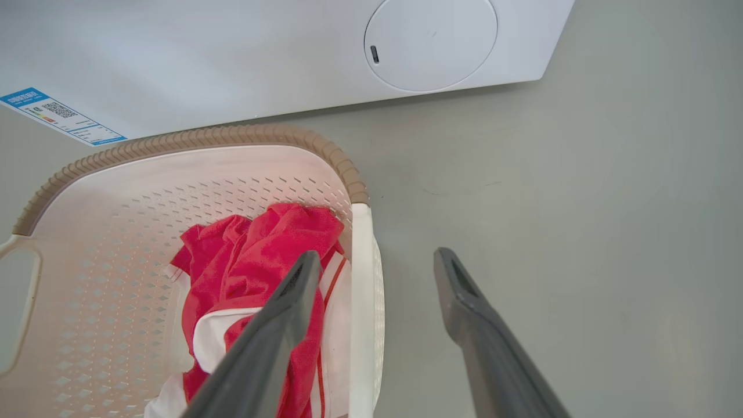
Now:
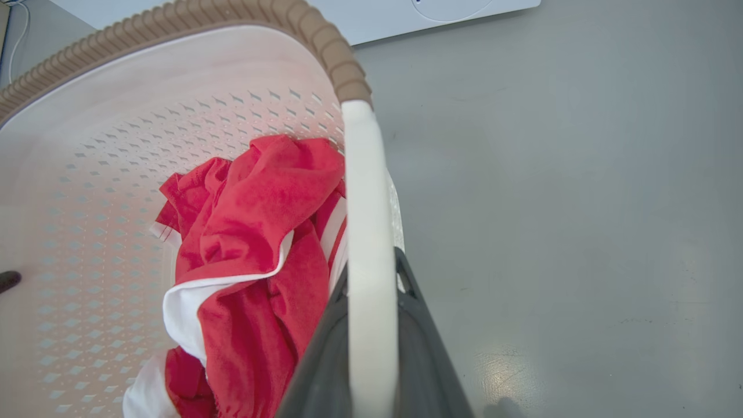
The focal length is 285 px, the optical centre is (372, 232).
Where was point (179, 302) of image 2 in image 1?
moved
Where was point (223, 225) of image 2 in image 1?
moved
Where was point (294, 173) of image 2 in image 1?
moved
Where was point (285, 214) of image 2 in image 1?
moved
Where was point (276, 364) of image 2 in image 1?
out of view
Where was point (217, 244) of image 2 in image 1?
moved
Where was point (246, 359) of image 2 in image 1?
out of view
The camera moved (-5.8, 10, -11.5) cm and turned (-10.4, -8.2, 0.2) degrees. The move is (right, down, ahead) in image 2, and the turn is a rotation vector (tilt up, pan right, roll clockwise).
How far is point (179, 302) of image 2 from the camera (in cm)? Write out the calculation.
Match in image 1: it moved, so can't triangulate
Estimated depth ≈ 15.5 cm
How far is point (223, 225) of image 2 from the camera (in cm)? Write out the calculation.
Match in image 1: it moved, so can't triangulate
Estimated depth ≈ 16.0 cm
